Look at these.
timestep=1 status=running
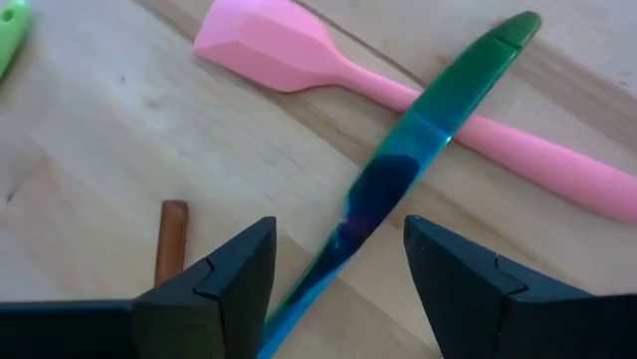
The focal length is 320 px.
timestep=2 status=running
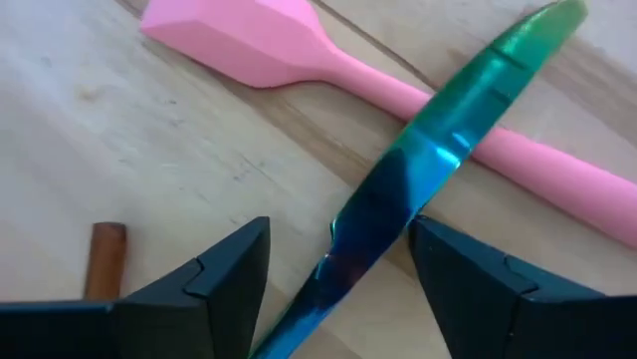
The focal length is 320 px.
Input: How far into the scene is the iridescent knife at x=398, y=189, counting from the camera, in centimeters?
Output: approximately 8.5 cm
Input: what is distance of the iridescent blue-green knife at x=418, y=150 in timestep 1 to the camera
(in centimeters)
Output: approximately 12.9 cm
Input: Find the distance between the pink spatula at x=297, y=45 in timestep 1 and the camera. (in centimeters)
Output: approximately 14.4 cm
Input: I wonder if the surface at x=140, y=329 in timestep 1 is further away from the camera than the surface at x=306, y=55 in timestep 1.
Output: no
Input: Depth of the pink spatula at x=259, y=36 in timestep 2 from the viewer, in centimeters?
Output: approximately 9.4 cm
